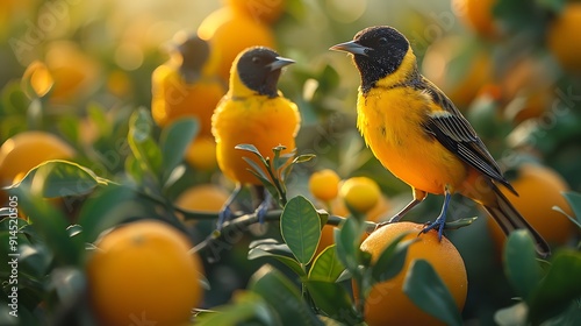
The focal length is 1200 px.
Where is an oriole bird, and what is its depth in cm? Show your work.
Pixel: (423, 133)
Edges: (351, 42), (539, 254)
Span in the image = sqrt((539 - 351)**2 + (254 - 42)**2) = 283 px
Physical span ~ 17.5 cm
Depth = focal length * physical span / span in the image = 1200 * 17.5 / 283 = 74.2 cm
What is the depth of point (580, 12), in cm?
91.2
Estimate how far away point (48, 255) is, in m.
0.572
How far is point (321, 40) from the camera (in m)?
1.068
